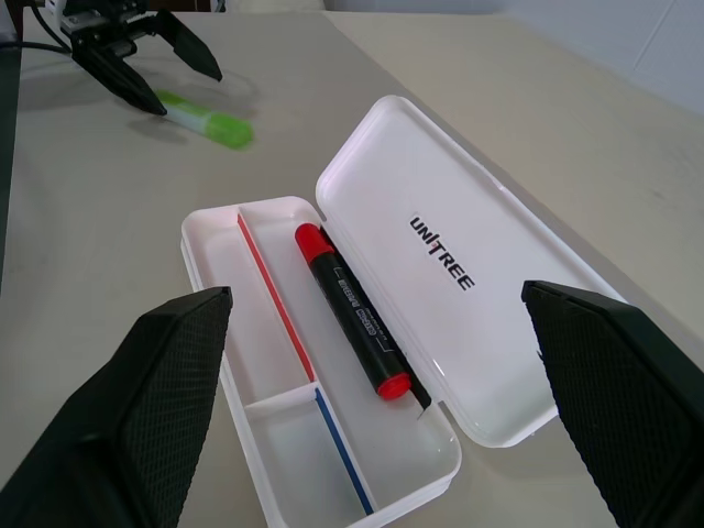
**Question:** Please determine whether point 256,78 is closer to the camera than point 592,310.
**Answer:** Nope.

**Question:** does point 616,305 exceed 4 cm in distance from the camera
**Answer:** Yep.

**Question:** Which is farther away in this picture, point 275,503 or point 636,408?
**Answer:** Point 275,503.

**Question:** Depth order question: does point 274,304 come after point 307,468 going away from the camera?
**Answer:** Yep.

**Question:** Taking depth into account, what's the distance between point 274,304 and point 275,503? I need it in cm. No need to be exact.
**Answer:** Around 11 cm.

